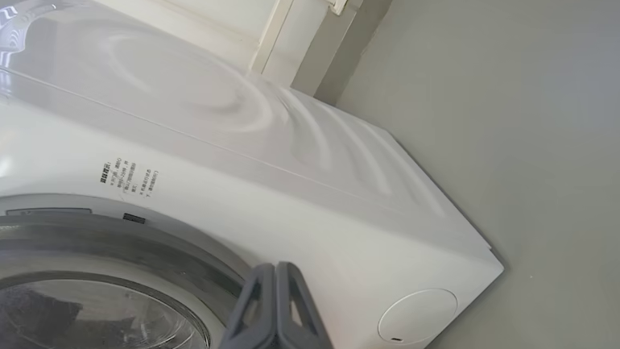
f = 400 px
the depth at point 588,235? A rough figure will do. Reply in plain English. In camera coordinates, point 588,235 has a depth of 44 cm.
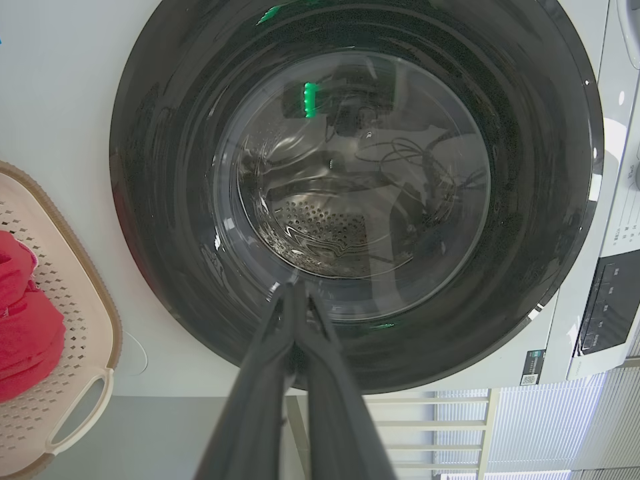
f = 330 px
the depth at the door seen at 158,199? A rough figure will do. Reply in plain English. In camera coordinates, the door seen at 158,199 has a depth of 32 cm.
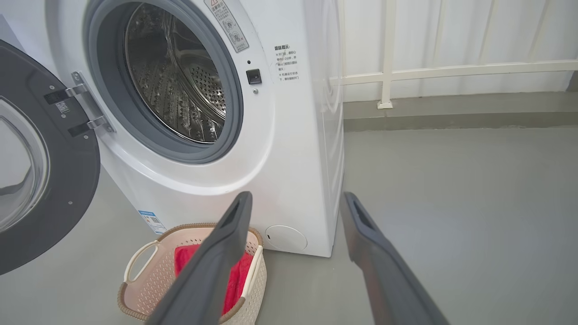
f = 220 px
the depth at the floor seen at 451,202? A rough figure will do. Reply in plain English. In camera coordinates, the floor seen at 451,202 has a depth of 63 cm.
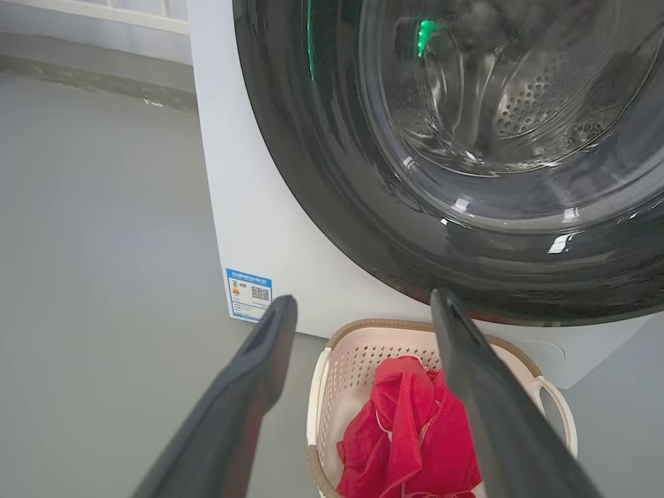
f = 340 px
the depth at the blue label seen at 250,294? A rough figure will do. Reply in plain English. In camera coordinates, the blue label seen at 250,294 has a depth of 51 cm.
